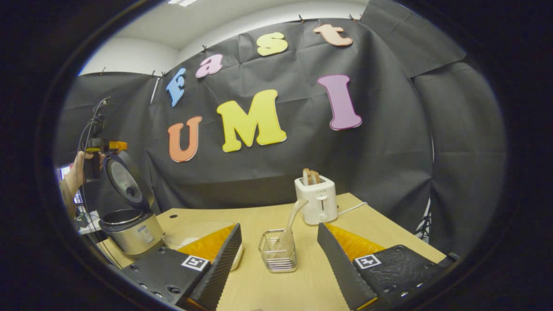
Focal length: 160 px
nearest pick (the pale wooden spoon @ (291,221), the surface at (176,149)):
the pale wooden spoon @ (291,221)
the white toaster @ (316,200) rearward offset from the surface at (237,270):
210 millimeters
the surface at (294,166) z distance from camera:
721 millimeters
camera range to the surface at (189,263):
56 millimeters
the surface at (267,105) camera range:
744 millimeters
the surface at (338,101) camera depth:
635 millimeters
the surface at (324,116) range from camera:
661 millimeters
